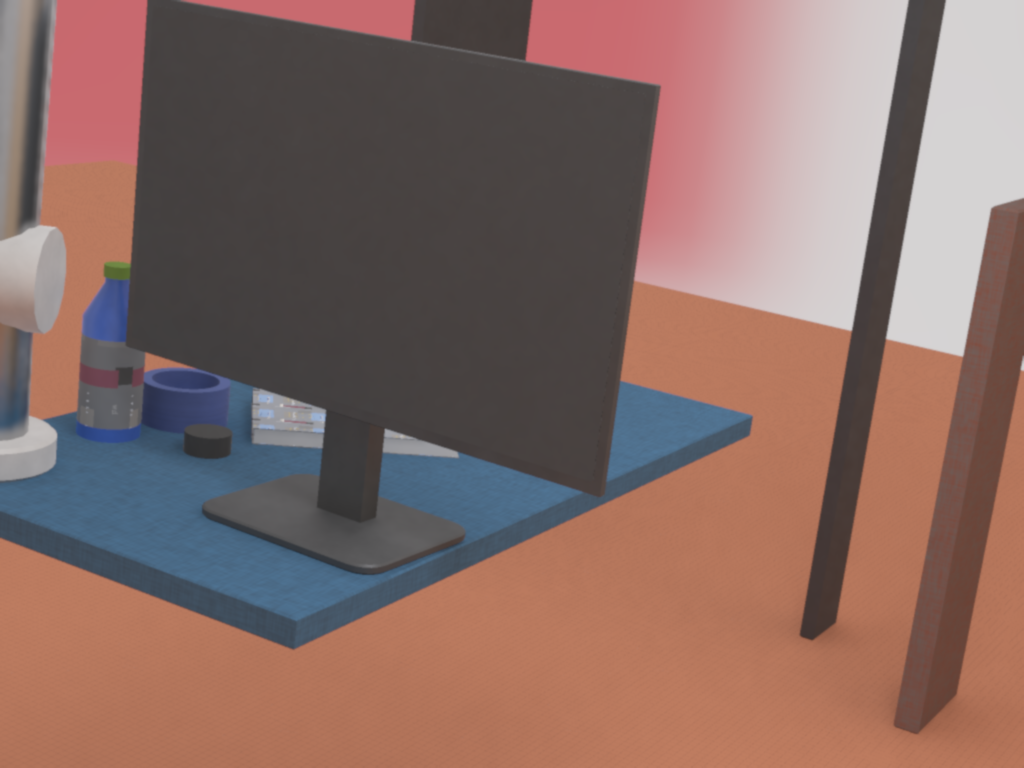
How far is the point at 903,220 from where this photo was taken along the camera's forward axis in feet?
11.32

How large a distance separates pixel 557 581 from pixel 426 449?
1.78 meters

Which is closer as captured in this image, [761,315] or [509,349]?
[509,349]

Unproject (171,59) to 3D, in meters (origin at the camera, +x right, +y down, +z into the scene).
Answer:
(-0.336, -0.321, 1.765)

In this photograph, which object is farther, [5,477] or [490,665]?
[490,665]

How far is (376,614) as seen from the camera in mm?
3457

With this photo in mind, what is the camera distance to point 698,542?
4079 mm

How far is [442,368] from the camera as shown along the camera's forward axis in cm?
163.8

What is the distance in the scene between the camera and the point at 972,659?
3593 millimetres

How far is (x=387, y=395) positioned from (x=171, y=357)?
0.28 meters

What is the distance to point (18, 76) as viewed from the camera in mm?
1690

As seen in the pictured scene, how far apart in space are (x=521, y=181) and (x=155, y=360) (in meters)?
3.61

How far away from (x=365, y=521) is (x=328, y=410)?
115mm

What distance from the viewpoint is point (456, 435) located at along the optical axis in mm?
1641

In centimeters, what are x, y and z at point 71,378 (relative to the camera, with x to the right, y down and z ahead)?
(-117.2, -1.5, 475.4)

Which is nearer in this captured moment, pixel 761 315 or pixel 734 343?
pixel 734 343

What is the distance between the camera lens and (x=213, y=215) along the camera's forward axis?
5.794 ft
